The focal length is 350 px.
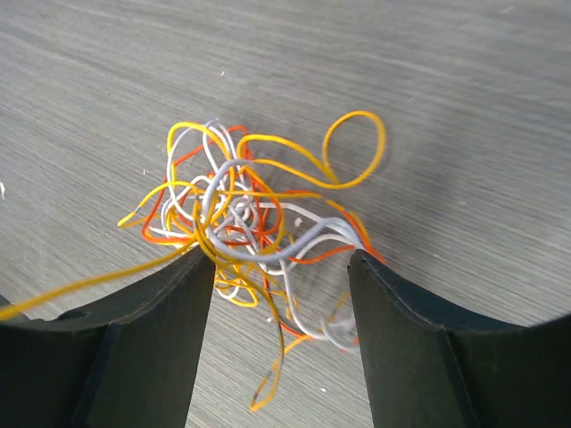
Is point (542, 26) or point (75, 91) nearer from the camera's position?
point (542, 26)

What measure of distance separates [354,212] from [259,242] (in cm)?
5.3

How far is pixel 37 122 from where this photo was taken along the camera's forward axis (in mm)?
271

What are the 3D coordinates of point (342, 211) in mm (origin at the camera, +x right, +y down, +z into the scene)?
(28, -1, 180)

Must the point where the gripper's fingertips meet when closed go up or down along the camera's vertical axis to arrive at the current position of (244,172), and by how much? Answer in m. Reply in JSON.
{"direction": "up", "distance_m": 0.040}

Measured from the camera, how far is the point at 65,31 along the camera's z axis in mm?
248

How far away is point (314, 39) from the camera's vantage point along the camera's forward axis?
0.18 metres

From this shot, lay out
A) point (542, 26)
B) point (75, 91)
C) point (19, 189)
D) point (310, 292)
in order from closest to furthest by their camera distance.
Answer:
point (542, 26) < point (310, 292) < point (75, 91) < point (19, 189)

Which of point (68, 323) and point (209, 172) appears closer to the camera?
point (68, 323)

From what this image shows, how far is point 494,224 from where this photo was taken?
0.502 feet

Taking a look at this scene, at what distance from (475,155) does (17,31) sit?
1.098 feet

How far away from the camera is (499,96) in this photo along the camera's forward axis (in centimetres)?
14.7

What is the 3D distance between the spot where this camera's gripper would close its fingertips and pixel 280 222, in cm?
4.2

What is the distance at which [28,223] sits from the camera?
0.954 ft

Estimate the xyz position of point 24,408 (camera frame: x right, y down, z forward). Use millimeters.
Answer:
(-36, 27, 48)

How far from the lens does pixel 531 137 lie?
0.14 metres

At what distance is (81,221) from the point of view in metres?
0.26

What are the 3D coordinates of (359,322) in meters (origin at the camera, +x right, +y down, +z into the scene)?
(0.027, 0.041, 0.132)

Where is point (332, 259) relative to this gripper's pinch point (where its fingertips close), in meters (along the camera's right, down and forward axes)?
(0.027, 0.007, 0.036)

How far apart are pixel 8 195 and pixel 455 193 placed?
0.35 metres

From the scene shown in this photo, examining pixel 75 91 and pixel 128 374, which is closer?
pixel 128 374

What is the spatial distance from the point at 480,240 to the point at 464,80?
71mm

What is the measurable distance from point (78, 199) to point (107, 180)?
3.6cm

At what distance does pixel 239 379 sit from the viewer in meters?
0.22

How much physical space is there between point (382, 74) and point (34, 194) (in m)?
0.28

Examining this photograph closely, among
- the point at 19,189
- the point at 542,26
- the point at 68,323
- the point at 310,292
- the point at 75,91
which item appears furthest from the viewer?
the point at 19,189

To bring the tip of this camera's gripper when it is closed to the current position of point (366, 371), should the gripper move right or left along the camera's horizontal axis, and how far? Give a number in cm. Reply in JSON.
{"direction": "right", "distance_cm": 3.0}
